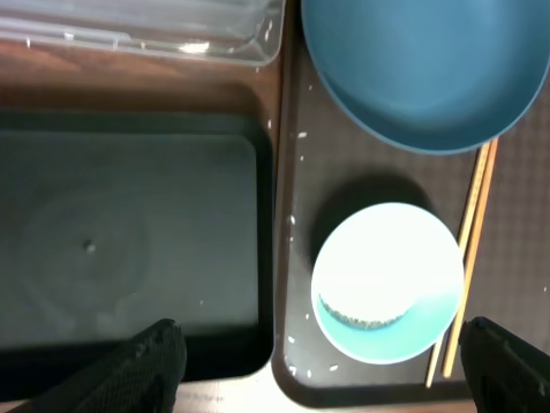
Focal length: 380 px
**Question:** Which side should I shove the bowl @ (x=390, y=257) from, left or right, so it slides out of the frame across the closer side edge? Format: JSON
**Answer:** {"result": "left"}

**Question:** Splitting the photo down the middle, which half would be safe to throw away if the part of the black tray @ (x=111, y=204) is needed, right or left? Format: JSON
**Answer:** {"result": "right"}

